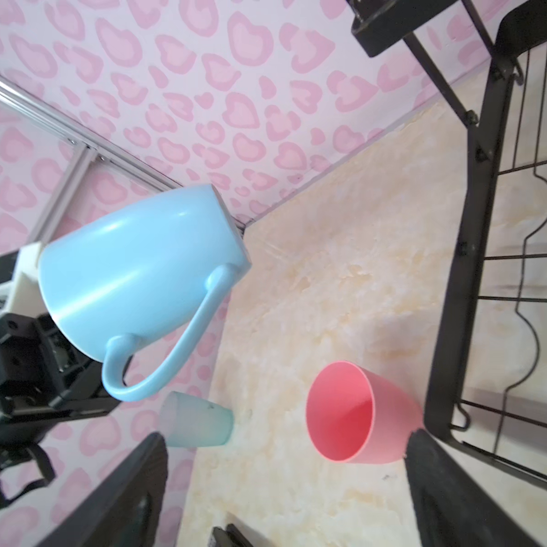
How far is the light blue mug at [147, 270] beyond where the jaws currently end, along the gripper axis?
Roughly 8.6 centimetres.
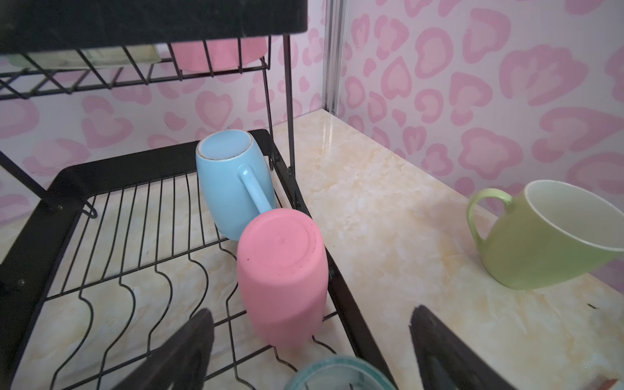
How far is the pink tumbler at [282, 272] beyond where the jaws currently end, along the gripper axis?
Roughly 3.9 centimetres.
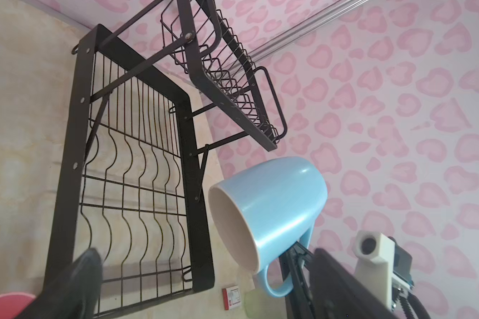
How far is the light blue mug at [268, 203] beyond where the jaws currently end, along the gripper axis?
Roughly 10.1 centimetres.
